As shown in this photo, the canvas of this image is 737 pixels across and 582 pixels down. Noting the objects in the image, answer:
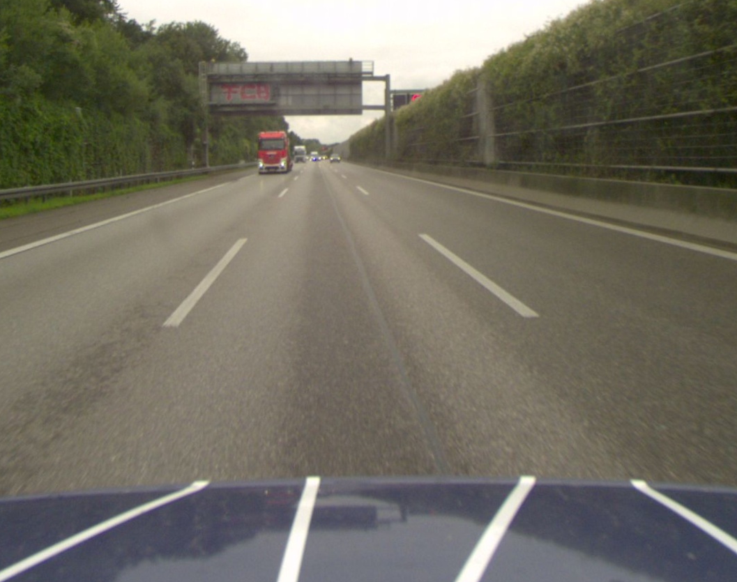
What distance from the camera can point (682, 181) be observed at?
12181mm

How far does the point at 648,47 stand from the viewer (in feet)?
42.6

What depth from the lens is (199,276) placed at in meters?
8.89

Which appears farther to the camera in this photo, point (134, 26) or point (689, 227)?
point (134, 26)

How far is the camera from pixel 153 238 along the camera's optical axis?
12.9 metres

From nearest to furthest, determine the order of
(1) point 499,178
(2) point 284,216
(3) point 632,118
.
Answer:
(3) point 632,118 → (2) point 284,216 → (1) point 499,178

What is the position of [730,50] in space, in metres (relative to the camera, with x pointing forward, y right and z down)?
(10.62, 6.03, -4.04)

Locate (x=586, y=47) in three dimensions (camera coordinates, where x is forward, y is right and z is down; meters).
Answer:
(15.28, 5.33, -5.97)

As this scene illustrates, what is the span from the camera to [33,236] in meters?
13.9

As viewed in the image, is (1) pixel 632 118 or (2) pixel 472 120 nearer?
(1) pixel 632 118

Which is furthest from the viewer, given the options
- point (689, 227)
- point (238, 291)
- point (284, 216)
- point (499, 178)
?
point (499, 178)

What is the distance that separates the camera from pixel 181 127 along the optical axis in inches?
1985

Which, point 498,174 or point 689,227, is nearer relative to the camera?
point 689,227

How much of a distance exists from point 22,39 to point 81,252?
48.2ft

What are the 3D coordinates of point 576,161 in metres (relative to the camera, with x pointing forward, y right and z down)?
(16.76, 5.36, -3.43)

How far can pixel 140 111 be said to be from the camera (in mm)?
40193

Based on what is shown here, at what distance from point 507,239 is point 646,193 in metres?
2.82

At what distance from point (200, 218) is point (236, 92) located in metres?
42.9

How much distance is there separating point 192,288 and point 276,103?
5182cm

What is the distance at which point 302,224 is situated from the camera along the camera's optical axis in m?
15.0

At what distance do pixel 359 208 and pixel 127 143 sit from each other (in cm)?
2266

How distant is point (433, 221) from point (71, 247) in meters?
7.93

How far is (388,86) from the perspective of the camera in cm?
5600
